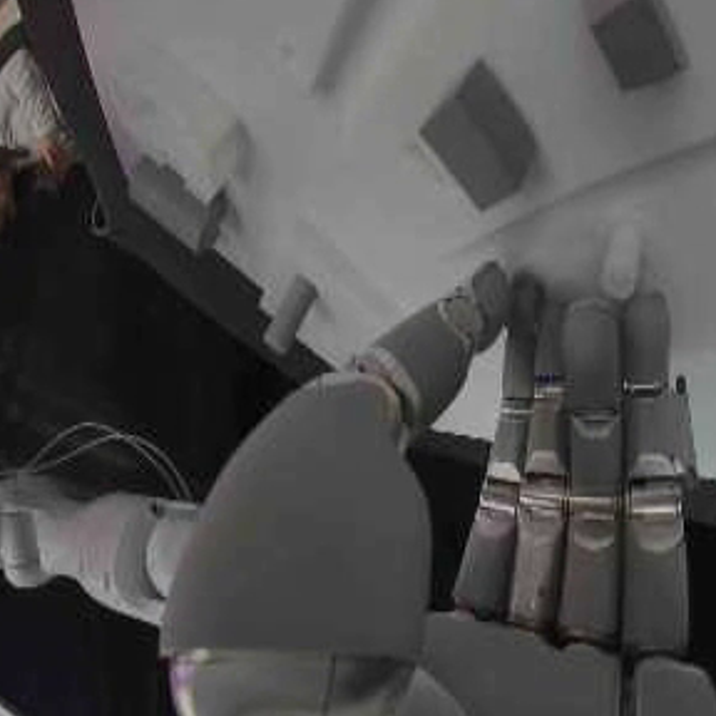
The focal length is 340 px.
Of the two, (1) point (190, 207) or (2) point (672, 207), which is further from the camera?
(1) point (190, 207)

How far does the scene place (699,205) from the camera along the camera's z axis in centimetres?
5.0

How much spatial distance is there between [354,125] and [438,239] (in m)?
0.044

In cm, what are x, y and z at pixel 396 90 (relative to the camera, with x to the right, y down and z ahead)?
(0.7, -5.9, 8.4)

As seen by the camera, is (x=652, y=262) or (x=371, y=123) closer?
(x=652, y=262)

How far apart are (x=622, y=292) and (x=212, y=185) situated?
186mm

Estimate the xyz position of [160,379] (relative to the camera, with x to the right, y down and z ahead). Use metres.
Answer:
(-0.667, 0.036, 1.064)

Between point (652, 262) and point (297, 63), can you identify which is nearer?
point (652, 262)

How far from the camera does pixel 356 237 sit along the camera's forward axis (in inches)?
6.16

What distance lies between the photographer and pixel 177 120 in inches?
5.69

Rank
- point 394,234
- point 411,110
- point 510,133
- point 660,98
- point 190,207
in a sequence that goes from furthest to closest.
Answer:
1. point 190,207
2. point 394,234
3. point 411,110
4. point 510,133
5. point 660,98

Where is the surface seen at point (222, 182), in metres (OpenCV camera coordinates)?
(-0.072, -0.073, 0.167)

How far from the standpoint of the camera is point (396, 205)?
121 millimetres

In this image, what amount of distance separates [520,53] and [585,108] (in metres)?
0.016

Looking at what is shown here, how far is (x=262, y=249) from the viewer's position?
0.231m

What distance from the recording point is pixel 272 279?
26.8 cm

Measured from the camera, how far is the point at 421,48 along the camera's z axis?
0.069 m

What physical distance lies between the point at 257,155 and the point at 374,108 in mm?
77

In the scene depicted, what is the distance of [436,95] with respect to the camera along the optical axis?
0.076 meters

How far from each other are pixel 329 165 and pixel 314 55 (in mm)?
43

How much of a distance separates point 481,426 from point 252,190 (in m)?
0.208

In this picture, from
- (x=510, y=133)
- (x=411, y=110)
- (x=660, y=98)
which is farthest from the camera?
(x=411, y=110)

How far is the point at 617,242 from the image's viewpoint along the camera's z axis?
0.071 meters
